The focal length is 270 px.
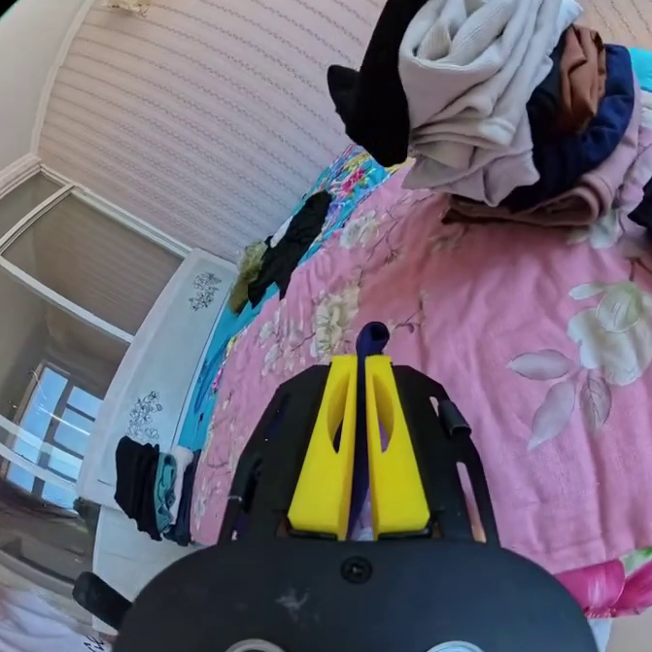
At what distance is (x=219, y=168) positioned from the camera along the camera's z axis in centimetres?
163.0

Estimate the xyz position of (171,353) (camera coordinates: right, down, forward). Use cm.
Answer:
(-90.2, 13.9, 146.1)

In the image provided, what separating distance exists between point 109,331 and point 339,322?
1.559 m

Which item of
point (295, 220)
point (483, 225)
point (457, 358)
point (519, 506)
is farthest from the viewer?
point (295, 220)

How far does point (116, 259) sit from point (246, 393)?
1.829 meters

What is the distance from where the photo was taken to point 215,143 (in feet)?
4.955

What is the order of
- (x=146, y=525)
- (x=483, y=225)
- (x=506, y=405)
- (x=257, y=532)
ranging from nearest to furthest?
(x=257, y=532), (x=506, y=405), (x=483, y=225), (x=146, y=525)

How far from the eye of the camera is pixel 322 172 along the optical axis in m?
1.615

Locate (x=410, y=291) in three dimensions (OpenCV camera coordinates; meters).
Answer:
(0.115, -0.048, 0.363)

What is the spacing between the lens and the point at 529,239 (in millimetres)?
240

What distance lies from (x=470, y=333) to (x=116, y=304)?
2.055 m

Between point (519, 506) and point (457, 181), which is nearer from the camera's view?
point (519, 506)

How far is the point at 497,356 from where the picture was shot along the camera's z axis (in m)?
0.213

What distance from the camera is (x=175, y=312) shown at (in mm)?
1618

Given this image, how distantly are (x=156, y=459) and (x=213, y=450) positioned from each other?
23.5 centimetres

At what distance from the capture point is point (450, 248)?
34.0cm

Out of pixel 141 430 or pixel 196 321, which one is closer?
pixel 141 430

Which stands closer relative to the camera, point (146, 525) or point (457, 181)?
point (457, 181)

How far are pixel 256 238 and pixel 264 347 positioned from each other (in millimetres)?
1467

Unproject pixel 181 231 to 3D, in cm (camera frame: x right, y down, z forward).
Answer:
(-113.3, -74.7, 193.9)

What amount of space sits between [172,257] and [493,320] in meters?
2.329

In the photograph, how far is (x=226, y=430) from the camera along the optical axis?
0.713 meters

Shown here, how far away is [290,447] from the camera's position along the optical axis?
0.074 m
